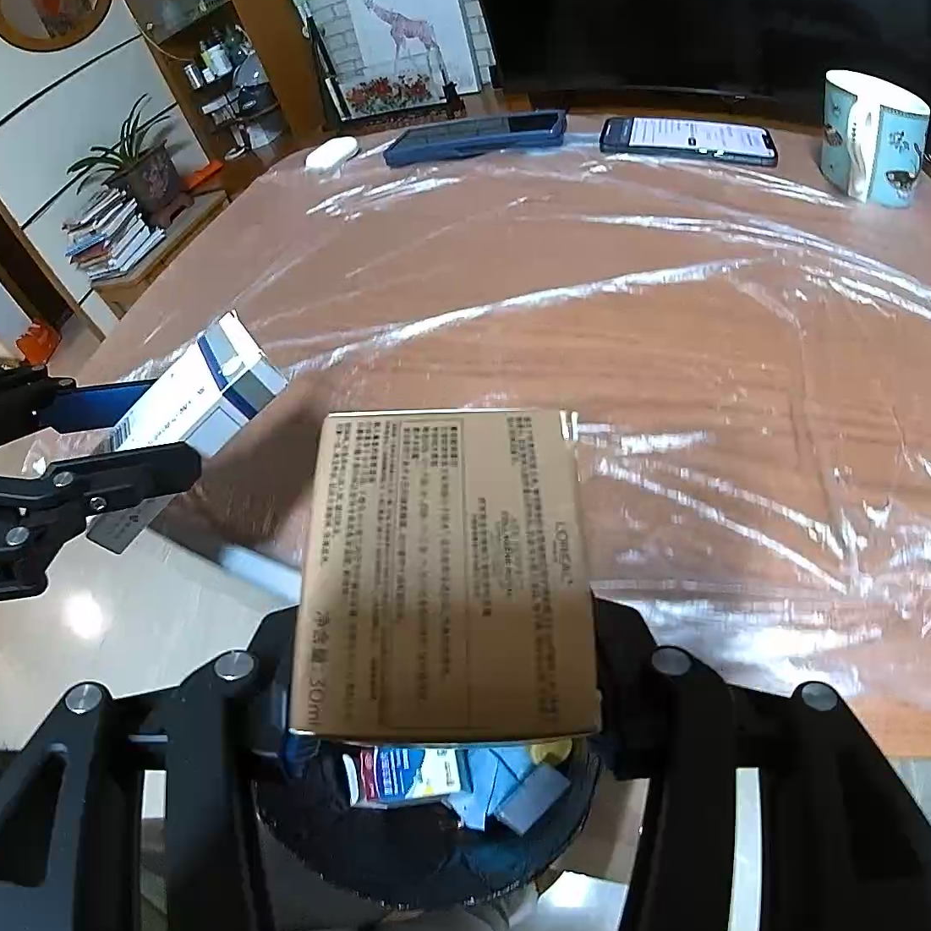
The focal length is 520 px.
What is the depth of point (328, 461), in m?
0.089
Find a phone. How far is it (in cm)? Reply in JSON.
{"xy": [747, 145], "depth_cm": 30.9}
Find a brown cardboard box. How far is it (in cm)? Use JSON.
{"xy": [446, 621], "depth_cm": 7.3}
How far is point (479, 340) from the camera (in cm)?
25.9
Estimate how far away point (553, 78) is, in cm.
107.1
